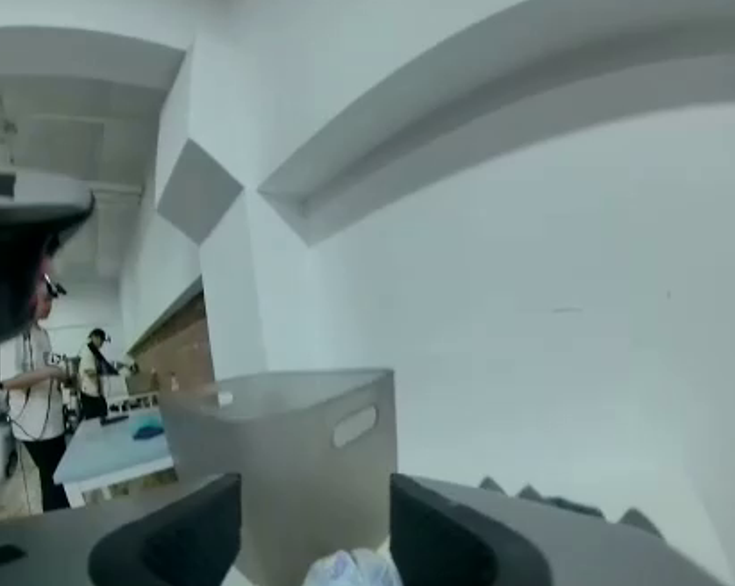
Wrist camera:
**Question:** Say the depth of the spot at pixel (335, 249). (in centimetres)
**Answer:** 71.1 centimetres

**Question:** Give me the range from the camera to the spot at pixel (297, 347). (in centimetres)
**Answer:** 65.8 centimetres

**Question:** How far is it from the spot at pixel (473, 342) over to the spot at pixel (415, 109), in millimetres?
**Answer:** 483 millimetres

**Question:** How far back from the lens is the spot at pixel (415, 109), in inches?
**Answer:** 21.3 inches

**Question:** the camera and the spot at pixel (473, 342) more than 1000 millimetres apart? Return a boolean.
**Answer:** False

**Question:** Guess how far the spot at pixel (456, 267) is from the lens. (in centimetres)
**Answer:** 53.7 centimetres

